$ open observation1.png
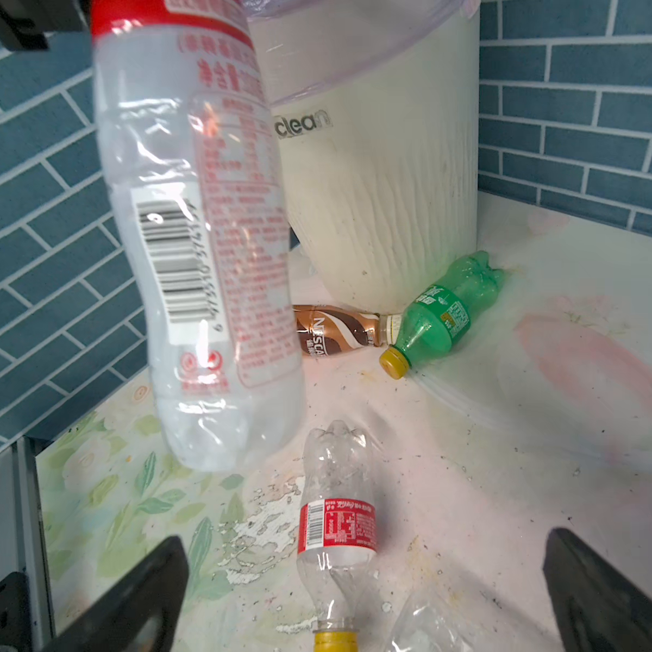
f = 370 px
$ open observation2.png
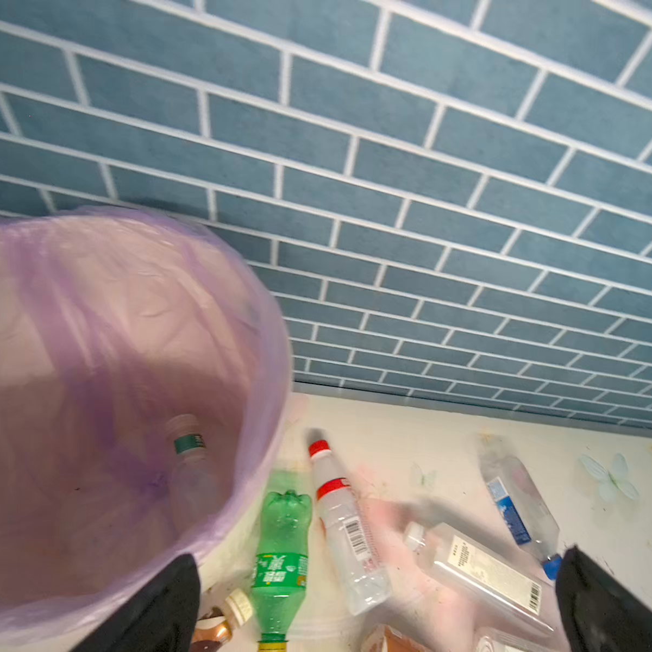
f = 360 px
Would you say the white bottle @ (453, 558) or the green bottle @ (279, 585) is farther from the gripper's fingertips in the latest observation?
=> the white bottle
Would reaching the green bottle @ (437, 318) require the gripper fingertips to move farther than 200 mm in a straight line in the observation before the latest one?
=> yes
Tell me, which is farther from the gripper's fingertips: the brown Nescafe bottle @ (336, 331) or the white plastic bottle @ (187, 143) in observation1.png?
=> the brown Nescafe bottle
